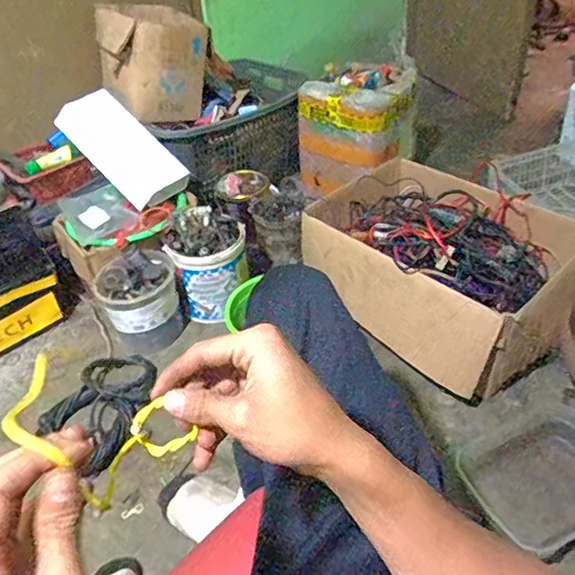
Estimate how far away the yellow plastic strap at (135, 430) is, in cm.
29.1
